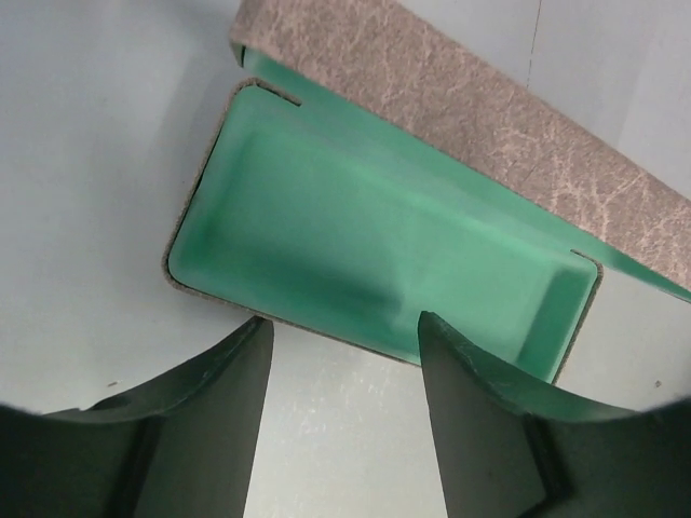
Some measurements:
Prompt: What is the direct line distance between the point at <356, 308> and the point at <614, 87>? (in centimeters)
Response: Straight line: 14.4 cm.

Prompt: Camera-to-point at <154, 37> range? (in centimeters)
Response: Approximately 12.6 cm.

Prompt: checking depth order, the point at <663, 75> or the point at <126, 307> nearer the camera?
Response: I'd say the point at <126, 307>.

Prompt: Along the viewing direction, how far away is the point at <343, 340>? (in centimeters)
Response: Approximately 15.5 cm.

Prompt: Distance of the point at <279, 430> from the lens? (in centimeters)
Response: Close to 16.1 cm.

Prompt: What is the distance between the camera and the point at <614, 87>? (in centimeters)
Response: About 17.7 cm from the camera.

